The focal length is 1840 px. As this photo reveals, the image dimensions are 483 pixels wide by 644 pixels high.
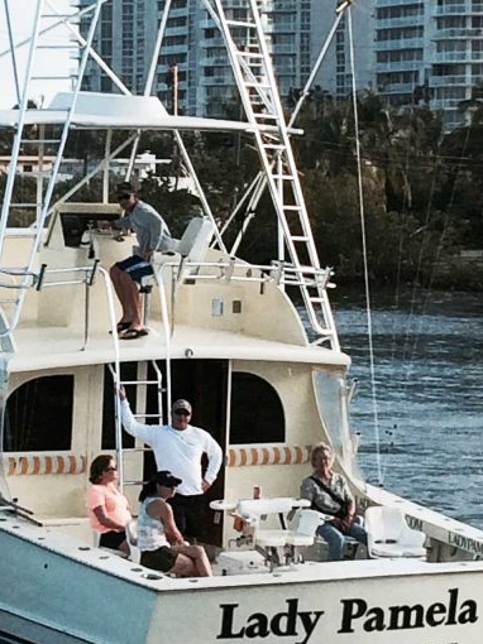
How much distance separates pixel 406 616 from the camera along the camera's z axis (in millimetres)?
13048

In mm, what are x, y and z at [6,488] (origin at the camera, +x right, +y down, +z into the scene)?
(-1858, 1317, 14627)

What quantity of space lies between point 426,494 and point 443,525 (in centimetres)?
948

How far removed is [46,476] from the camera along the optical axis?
49.1ft

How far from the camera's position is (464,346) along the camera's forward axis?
48.4 metres

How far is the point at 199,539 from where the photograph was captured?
50.5ft

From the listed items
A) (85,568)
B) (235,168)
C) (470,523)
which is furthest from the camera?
(235,168)

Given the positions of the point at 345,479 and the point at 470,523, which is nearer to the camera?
the point at 345,479

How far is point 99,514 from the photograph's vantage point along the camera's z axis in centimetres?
1408

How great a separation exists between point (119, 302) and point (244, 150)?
56.1 metres

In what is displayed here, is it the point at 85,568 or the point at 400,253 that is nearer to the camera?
the point at 85,568

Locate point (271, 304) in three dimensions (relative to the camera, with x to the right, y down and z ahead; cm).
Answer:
(26, -15, 1630)

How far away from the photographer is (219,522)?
50.5ft

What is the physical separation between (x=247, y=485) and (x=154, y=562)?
6.50 feet

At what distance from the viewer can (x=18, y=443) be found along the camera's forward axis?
586 inches

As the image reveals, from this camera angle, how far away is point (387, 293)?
68906mm

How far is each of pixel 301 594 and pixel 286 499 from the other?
2.02m

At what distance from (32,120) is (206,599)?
462 cm

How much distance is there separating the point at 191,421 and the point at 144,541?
1.90 meters

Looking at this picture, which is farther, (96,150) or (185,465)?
(96,150)

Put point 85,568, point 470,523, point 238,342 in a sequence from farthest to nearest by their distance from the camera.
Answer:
point 470,523 > point 238,342 > point 85,568

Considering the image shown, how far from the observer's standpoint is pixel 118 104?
50.1ft

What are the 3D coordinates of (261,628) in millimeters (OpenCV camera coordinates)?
(130, 2086, 12725)
